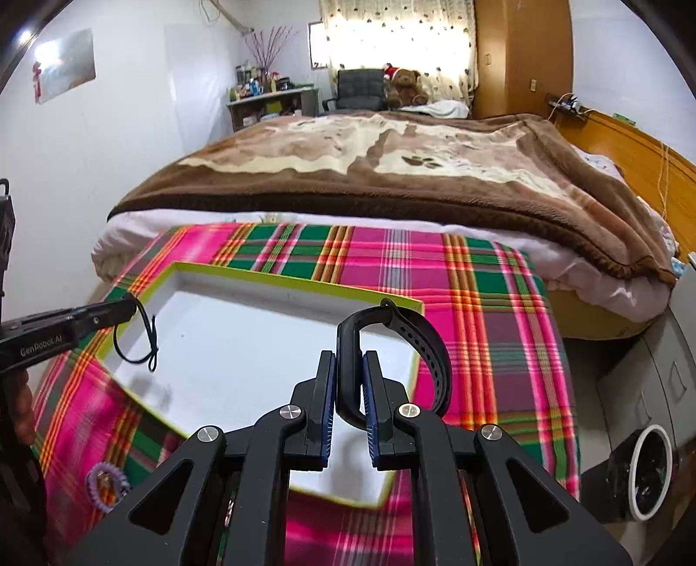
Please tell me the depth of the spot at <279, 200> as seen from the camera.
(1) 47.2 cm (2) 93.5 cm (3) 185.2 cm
1
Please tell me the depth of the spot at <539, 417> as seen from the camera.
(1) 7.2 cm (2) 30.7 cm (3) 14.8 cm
3
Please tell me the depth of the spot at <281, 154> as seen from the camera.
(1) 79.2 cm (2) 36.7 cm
1
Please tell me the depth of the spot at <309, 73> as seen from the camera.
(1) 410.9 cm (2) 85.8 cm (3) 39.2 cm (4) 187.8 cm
4
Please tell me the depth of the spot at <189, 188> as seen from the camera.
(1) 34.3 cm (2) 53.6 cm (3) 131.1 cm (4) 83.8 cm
2
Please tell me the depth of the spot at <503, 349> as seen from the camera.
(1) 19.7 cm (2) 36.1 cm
1
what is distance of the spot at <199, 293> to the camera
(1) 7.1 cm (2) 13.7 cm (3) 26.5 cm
3
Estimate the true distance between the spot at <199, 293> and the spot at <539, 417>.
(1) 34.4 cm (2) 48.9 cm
1
